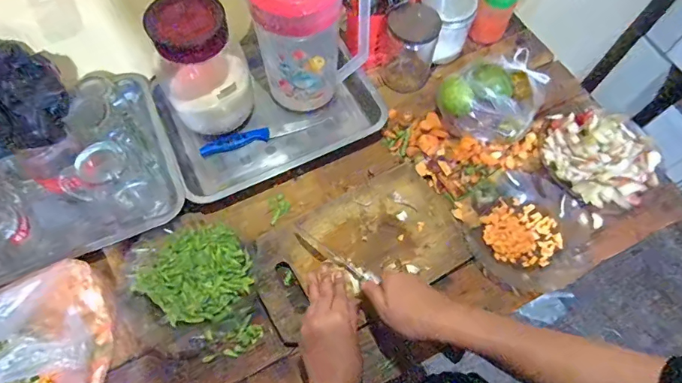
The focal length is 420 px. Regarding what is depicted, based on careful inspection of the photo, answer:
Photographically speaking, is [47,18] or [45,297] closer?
[45,297]

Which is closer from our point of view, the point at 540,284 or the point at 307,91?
the point at 540,284

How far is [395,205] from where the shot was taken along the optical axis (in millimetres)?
639

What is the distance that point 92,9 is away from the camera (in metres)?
0.59

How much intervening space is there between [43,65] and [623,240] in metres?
0.86

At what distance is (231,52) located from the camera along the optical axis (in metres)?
0.68

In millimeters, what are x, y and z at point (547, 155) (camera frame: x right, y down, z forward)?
(331, -58, 673)

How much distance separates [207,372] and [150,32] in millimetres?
439

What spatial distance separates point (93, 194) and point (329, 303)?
0.39 metres

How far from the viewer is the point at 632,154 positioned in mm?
638

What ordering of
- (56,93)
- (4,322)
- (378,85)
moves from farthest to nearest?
(378,85)
(56,93)
(4,322)

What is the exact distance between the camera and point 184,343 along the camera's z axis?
0.55 meters

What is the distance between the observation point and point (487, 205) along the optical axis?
0.65 metres

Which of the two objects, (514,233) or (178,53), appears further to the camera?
(514,233)

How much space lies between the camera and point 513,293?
59.0 centimetres

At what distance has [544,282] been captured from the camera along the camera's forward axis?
59.9cm

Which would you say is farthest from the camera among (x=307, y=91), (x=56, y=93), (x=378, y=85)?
(x=378, y=85)

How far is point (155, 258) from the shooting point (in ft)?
1.93

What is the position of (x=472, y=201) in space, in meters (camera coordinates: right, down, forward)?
(0.205, 0.016, 0.656)

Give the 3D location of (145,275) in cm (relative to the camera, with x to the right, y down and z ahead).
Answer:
(-26.9, 11.6, 57.8)

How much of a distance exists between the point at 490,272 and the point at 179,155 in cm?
50.6

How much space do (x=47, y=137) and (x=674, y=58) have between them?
1.56 meters

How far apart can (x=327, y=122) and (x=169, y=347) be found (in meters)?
0.41
